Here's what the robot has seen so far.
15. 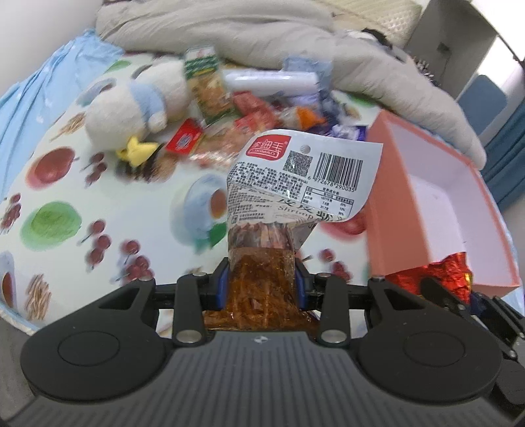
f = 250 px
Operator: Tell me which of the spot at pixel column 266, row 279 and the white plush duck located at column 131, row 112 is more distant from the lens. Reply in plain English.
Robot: the white plush duck located at column 131, row 112
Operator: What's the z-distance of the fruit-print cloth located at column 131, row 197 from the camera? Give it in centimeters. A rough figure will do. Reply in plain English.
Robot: It's roughly 31 cm from the lens.
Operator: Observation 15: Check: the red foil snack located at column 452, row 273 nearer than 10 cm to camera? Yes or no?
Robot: No
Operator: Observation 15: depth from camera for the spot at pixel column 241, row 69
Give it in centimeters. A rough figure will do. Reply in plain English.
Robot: About 60 cm.
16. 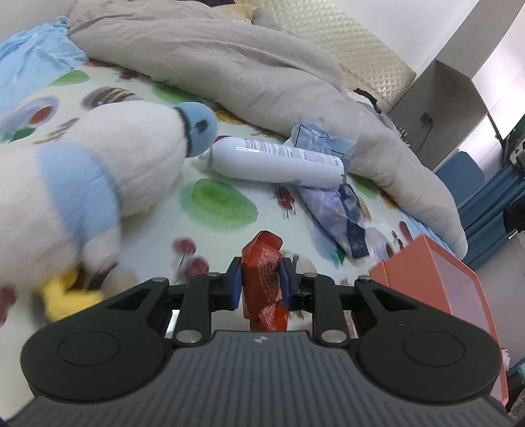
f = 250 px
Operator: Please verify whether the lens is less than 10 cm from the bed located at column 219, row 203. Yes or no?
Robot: No
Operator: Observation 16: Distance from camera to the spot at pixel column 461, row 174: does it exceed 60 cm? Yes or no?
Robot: Yes
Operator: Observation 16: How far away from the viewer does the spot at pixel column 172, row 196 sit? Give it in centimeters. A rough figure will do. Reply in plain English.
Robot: Its depth is about 28 cm.
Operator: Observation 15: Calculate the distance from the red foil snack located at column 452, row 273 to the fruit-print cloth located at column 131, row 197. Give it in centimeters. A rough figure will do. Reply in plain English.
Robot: It's about 39 cm.
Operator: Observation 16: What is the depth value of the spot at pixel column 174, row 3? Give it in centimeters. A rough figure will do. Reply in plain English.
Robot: Depth: 54 cm.
